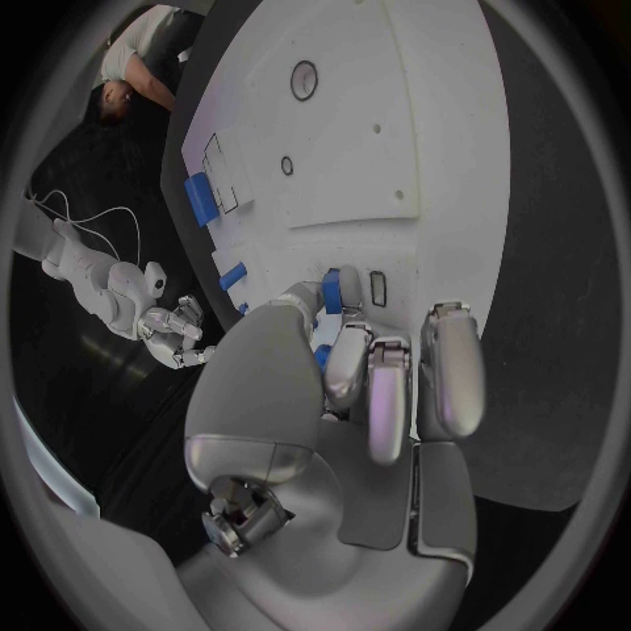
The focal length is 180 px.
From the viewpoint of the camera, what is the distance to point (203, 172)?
0.182m

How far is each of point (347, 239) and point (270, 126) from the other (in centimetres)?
9.3

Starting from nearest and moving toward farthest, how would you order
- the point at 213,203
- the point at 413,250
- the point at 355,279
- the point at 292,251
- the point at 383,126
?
the point at 383,126, the point at 413,250, the point at 355,279, the point at 292,251, the point at 213,203

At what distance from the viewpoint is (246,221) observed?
19.2 cm

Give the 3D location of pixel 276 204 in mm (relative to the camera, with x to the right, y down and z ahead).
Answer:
(-39, -82, 149)

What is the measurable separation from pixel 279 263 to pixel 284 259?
0.038ft

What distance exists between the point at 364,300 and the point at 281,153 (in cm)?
11.0

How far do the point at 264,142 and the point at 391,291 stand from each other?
13.5 centimetres

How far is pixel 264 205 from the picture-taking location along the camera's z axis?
6.25 inches

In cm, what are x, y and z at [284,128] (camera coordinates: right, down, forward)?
(-2.5, -10.5, 9.7)

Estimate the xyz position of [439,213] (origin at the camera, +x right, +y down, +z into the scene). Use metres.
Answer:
(0.066, -0.045, 0.079)

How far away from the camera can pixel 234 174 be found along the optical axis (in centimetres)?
14.1

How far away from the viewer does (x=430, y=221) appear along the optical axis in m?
0.084

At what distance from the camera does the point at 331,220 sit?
0.382 feet

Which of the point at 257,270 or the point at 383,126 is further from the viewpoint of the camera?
the point at 257,270

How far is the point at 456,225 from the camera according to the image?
0.076 metres

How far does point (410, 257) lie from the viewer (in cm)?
9.7

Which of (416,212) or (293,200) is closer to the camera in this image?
(416,212)

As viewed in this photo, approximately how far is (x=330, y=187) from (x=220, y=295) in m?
0.434

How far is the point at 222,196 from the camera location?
0.162 meters

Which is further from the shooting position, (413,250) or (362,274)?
(362,274)

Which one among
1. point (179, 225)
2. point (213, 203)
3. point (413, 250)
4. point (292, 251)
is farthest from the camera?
point (179, 225)

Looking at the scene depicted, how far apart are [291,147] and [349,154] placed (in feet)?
0.149
